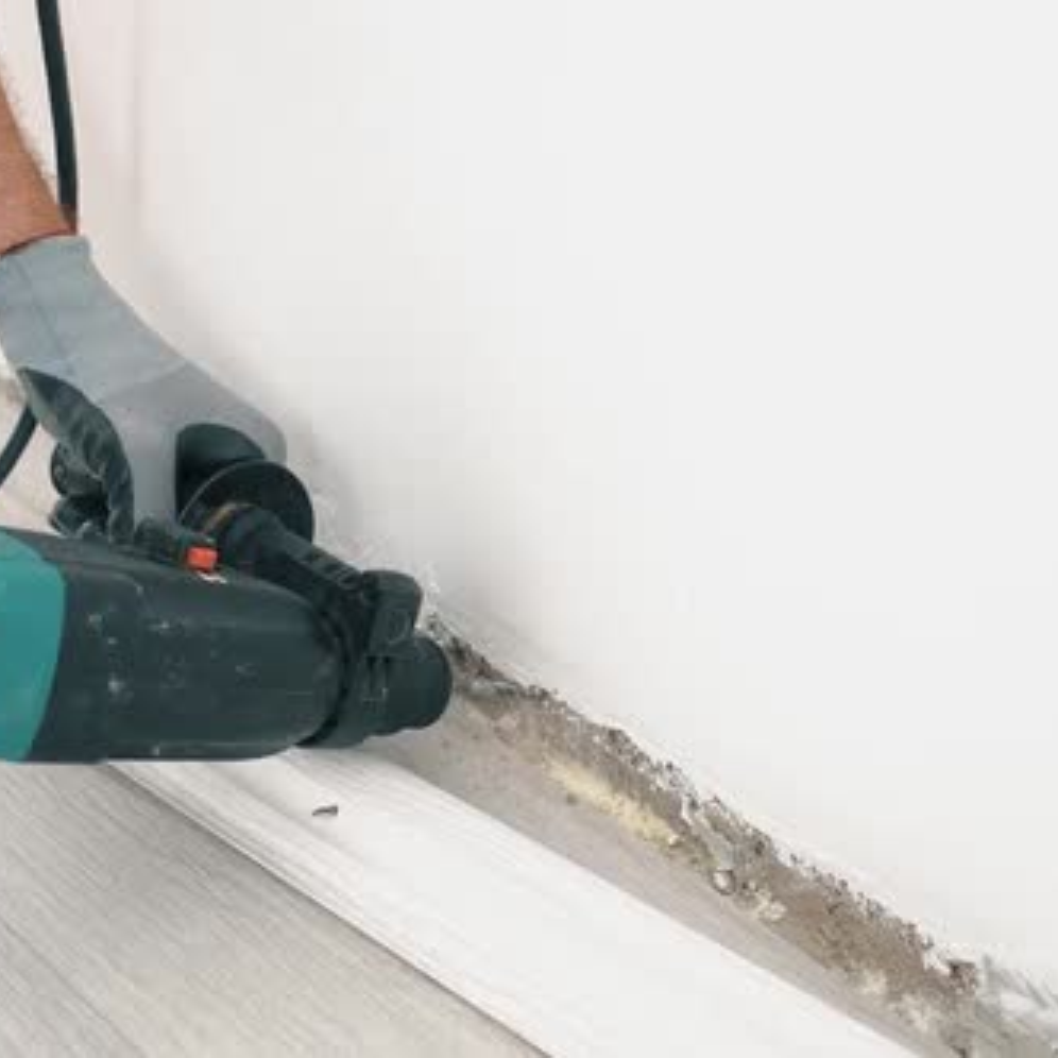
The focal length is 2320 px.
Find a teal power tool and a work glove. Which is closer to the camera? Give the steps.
Teal power tool: at (4, 632), depth ≈ 81.5 cm
Work glove: at (109, 387), depth ≈ 100.6 cm
Compare the depths: 81.5 < 100.6
Closer: teal power tool
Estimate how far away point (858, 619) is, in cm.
88.1
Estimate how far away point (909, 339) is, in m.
0.81
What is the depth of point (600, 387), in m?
0.92
